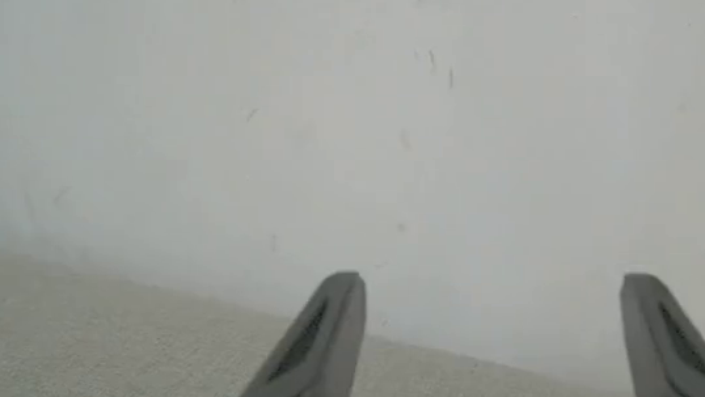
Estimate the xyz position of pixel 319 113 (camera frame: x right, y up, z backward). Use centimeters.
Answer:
(-2.8, 7.9, -64.0)

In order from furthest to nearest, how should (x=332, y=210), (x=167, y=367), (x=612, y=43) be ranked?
(x=332, y=210)
(x=612, y=43)
(x=167, y=367)

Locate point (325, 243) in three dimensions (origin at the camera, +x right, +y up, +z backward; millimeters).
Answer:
(-25, -45, -671)

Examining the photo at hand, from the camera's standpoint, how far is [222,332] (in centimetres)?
49.7

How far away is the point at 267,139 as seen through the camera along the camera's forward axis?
66.4 centimetres

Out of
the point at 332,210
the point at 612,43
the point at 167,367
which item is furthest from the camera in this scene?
the point at 332,210

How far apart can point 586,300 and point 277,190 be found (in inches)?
12.74

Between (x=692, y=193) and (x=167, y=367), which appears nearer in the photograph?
(x=167, y=367)

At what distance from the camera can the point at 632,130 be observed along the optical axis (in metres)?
0.55

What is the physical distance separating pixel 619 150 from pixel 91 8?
0.51m

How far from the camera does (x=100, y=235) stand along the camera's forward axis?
749mm

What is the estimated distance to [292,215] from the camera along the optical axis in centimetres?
67.5

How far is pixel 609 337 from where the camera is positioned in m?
0.60

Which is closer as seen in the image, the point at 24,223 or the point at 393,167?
the point at 393,167

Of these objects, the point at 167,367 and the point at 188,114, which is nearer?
the point at 167,367

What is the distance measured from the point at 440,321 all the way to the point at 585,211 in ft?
0.61

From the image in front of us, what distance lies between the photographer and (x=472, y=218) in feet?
2.02

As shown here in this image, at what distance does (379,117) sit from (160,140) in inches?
8.77

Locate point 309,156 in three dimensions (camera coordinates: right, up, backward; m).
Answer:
(-0.038, 0.039, -0.654)

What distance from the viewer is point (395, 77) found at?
1.999ft

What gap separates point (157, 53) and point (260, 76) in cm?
10.1

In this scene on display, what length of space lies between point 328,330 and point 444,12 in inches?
20.56

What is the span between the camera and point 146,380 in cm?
42.2
